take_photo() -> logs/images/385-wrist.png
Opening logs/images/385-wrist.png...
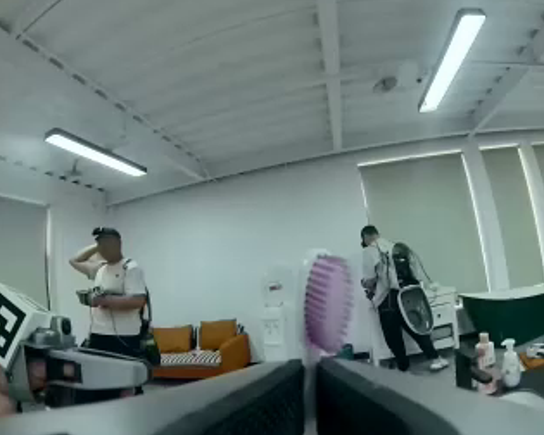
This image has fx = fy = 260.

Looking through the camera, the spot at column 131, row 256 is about 3.77 metres away.
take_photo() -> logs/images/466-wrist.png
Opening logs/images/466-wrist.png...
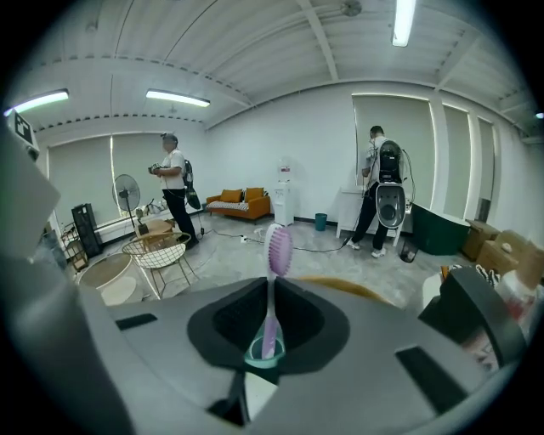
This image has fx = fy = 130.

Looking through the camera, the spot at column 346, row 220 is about 1.77 metres away.
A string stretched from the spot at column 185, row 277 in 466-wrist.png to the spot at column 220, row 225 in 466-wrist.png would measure 1.92 metres.
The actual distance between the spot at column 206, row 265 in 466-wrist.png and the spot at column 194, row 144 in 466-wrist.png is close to 3.53 metres.
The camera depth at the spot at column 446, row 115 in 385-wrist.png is 2.71 metres.
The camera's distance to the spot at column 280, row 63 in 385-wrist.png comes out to 1.88 metres.
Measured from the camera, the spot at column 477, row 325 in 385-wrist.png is 2.19 metres away.
